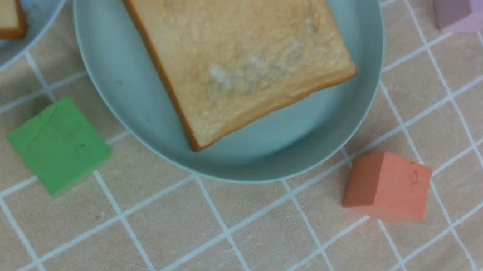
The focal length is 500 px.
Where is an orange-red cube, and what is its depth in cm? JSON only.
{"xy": [388, 183], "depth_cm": 30.0}
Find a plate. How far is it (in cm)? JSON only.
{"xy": [267, 153], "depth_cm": 31.1}
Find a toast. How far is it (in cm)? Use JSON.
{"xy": [244, 44], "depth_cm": 29.3}
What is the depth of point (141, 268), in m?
0.283
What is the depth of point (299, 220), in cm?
31.6
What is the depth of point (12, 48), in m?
0.261
